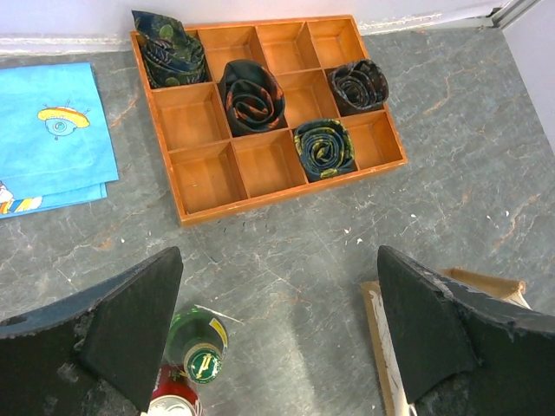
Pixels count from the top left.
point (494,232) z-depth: 59.9 cm.
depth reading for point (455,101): 64.1 cm.
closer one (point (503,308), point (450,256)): Point (503,308).
